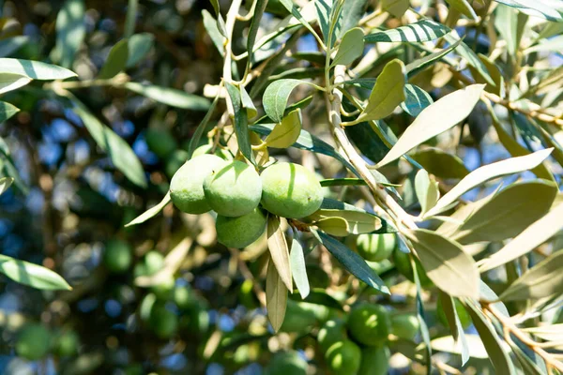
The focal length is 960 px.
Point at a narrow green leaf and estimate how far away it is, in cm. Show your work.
Pixel: (489, 175)
Edge pixels: (426, 214), (552, 149)
Apparent size = sqrt((552 - 426)^2 + (214 - 149)^2) = 142 px
True size: about 4.8 cm
Distance from the camera = focal length * true size / apparent size = 960 * 4.8 / 142 = 32.5 cm
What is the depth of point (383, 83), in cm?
33.2
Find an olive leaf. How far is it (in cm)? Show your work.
Pixel: (279, 250)
Edge pixels: (270, 215), (288, 290)
Apparent size = sqrt((288 - 270)^2 + (290 - 215)^2) = 77 px
True size: about 2.7 cm
Distance from the camera = focal length * true size / apparent size = 960 * 2.7 / 77 = 33.7 cm
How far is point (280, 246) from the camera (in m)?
0.333
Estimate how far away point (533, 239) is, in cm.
31.6
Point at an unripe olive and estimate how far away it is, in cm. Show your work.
Pixel: (290, 190)
Edge pixels: (261, 177), (321, 203)
Apparent size = sqrt((321 - 261)^2 + (203 - 177)^2) = 65 px
True size: about 2.3 cm
Distance from the camera = focal length * true size / apparent size = 960 * 2.3 / 65 = 34.0 cm
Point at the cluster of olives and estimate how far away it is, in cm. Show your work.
Pixel: (243, 195)
Edge pixels: (170, 191), (322, 199)
Apparent size = sqrt((322 - 170)^2 + (199 - 191)^2) = 152 px
True size: about 5.3 cm
Distance from the camera = focal length * true size / apparent size = 960 * 5.3 / 152 = 33.5 cm
